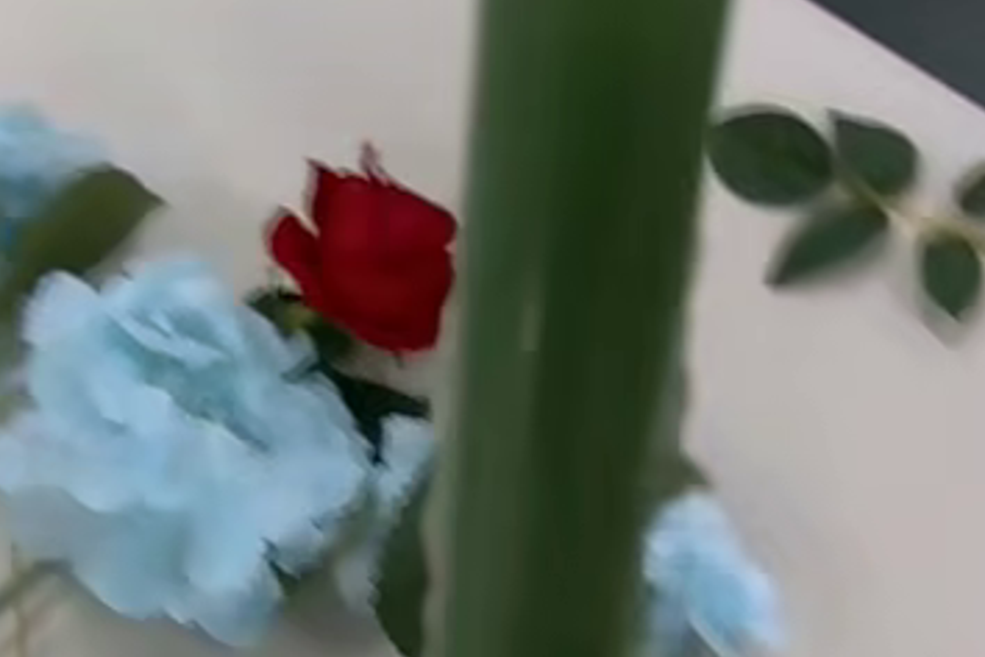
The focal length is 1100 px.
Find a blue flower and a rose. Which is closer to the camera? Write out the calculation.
Blue flower: pixel (157, 438), depth ≈ 40.2 cm
Rose: pixel (371, 257), depth ≈ 45.5 cm
Depths: 40.2 < 45.5
Answer: blue flower
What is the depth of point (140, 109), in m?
0.610
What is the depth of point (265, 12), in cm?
61.8
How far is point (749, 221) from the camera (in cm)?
49.4
